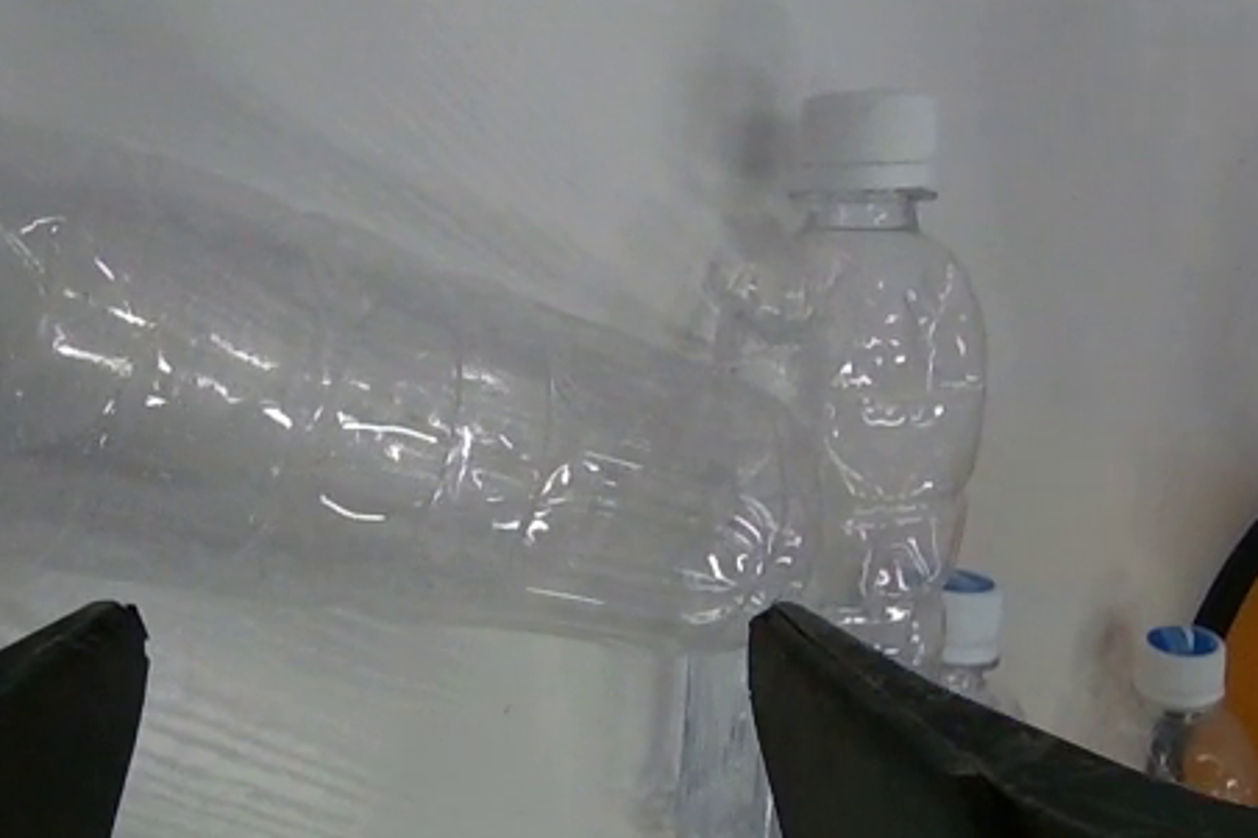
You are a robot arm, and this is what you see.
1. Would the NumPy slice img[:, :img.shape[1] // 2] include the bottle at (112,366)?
yes
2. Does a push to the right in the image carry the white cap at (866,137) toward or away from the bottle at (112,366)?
away from
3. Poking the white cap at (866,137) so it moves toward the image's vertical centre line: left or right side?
right
